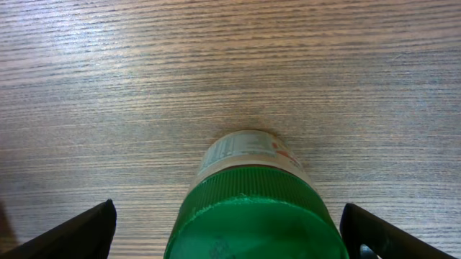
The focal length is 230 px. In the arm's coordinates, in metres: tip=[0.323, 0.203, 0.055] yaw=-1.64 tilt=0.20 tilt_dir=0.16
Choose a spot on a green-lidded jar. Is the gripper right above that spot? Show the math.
Green-lidded jar: at (253, 216)
Where the gripper would land: (227, 214)
Offset right in the image ≈ 0.009 m
Offset up in the image ≈ 0.013 m
Image right, in the arm's axes = (cos(yaw), sin(yaw)) = (cos(-1.64), sin(-1.64)) = (-0.069, -0.998)
Image up, in the arm's axes = (-sin(yaw), cos(yaw)) = (0.998, -0.069)
Move = offset right × image right + offset up × image up = 0.009 × (-0.069, -0.998) + 0.013 × (0.998, -0.069) = (0.012, -0.010) m
Target = tip + move = (0.323, 0.203) + (0.012, -0.010) = (0.335, 0.193) m
Length of the move = √(0.012² + (-0.010)²) = 0.016 m
Lined up (within 0.02 m)? 0.016 < 0.02, so yes
